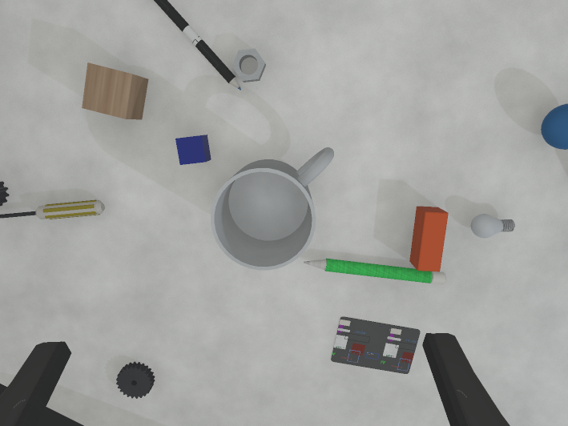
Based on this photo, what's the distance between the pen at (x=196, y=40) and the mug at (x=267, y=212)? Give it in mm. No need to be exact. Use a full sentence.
The mug at (x=267, y=212) lies at a distance from the pen at (x=196, y=40) of about 168mm.
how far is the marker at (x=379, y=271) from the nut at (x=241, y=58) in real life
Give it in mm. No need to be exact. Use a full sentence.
From the nut at (x=241, y=58) to the marker at (x=379, y=271) it is 237mm.
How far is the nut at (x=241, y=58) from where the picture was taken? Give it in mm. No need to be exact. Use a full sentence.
The distance from the camera to the nut at (x=241, y=58) comes out to 341mm.
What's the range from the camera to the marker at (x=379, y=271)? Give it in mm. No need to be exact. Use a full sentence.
The camera is separated from the marker at (x=379, y=271) by 383mm.
